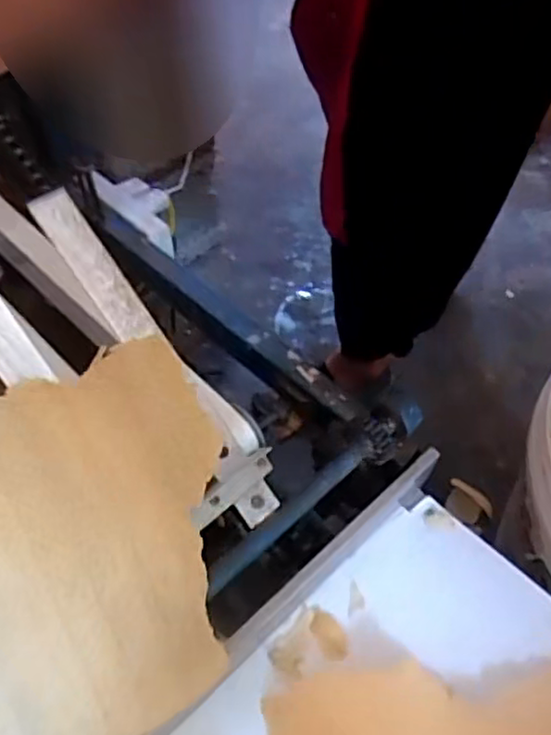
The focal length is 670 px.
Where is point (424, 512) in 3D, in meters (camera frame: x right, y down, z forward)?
(0.146, 0.141, 0.652)

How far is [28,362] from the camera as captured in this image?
1.577 ft

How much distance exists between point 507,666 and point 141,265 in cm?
55.9

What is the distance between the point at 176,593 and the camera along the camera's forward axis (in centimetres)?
47.6

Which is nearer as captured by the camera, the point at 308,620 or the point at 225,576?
the point at 225,576

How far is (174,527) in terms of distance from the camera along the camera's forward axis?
0.484 metres

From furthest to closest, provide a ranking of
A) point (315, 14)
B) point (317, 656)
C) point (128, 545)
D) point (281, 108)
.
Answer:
1. point (281, 108)
2. point (315, 14)
3. point (317, 656)
4. point (128, 545)

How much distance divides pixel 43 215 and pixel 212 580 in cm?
29.5

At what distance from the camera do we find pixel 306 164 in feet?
5.631

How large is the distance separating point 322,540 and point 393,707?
249 mm

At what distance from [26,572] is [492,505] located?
0.781 meters

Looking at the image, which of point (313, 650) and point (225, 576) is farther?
point (313, 650)

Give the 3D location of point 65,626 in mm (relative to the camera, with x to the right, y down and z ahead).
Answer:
(-134, 166, 444)

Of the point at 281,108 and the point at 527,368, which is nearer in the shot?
the point at 527,368

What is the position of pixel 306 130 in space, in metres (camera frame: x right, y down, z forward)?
(0.086, -0.648, 1.808)

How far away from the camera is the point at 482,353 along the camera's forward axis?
120.0cm

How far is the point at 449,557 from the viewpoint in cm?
62.7

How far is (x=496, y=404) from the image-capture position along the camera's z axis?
44.70 inches

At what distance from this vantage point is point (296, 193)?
5.354 ft

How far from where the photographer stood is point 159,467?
49.4 cm

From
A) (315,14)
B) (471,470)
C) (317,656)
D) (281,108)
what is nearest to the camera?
(317,656)

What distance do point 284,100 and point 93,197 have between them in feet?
3.879

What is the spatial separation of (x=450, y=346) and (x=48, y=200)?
2.856 feet
